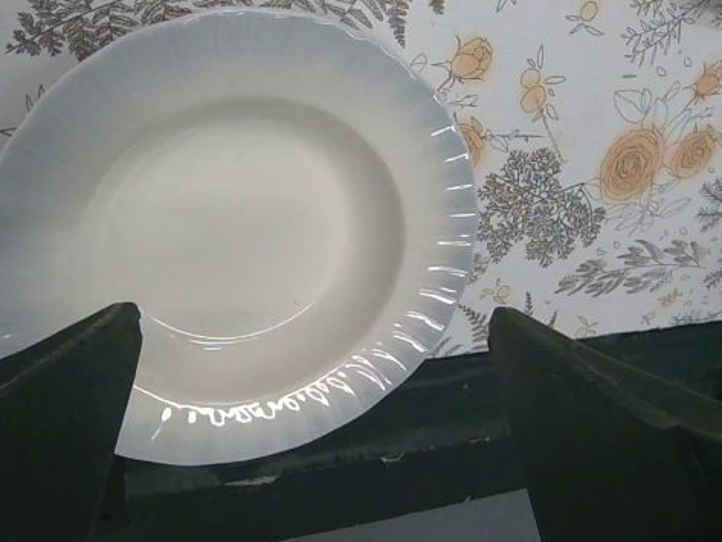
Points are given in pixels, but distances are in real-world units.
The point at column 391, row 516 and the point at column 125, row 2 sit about 324 millimeters from each other.
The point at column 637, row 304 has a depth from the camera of 370 millimeters.
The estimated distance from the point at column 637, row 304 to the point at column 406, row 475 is 172 millimeters.
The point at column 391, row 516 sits 381 millimeters from the camera.
